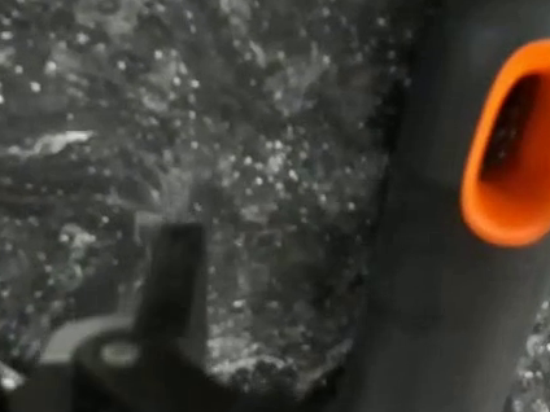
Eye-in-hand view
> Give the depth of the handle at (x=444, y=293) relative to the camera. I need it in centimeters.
16.2 centimeters
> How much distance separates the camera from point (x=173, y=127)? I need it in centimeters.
17.0 centimeters
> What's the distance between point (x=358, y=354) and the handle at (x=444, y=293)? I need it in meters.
0.027 meters
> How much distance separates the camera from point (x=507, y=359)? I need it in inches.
6.7 inches
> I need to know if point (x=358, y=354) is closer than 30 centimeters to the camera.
yes
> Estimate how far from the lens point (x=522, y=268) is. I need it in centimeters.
15.9 centimeters
